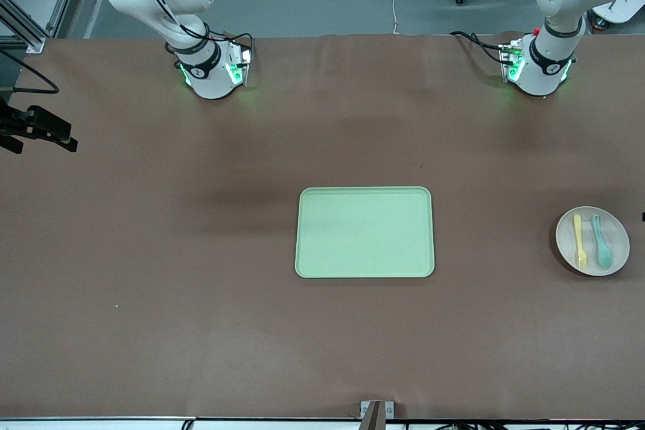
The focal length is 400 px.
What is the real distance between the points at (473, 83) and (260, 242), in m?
0.85
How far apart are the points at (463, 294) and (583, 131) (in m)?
0.65
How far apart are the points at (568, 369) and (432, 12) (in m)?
2.26
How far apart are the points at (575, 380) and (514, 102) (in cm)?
83.2
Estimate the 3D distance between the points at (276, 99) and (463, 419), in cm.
107.7
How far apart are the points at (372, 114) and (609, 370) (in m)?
0.96
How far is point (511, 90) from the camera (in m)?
1.30
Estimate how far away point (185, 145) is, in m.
1.25
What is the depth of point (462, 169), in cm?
119.8
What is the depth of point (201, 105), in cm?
129.8
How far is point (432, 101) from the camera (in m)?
1.29
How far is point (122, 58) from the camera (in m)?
1.37
